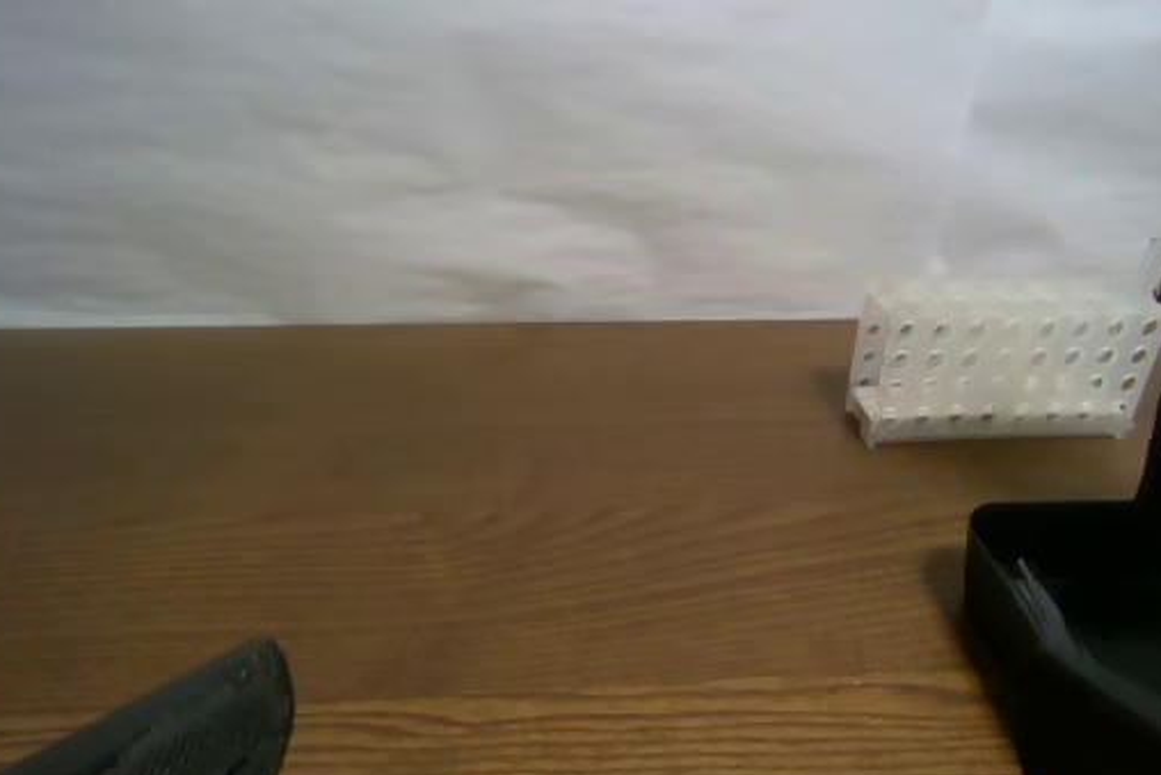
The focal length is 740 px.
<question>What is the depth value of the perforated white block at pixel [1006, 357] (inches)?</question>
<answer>17.8 in</answer>
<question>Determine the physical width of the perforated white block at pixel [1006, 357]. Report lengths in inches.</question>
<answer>3.9 in</answer>
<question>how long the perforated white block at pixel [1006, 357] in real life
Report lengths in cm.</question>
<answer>18.7 cm</answer>
